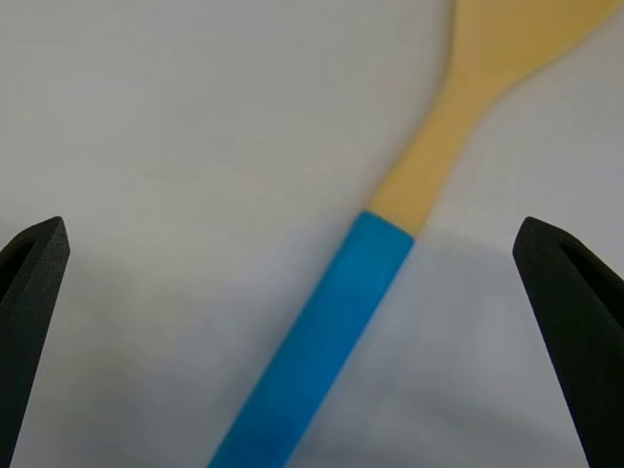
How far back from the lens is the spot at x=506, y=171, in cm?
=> 18.0 cm
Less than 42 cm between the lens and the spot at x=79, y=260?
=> yep
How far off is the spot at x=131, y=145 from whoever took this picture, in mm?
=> 176 mm
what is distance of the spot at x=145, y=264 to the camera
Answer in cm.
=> 17.3 cm
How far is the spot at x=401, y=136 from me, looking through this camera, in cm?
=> 17.8 cm
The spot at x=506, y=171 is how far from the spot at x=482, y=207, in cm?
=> 1.3 cm
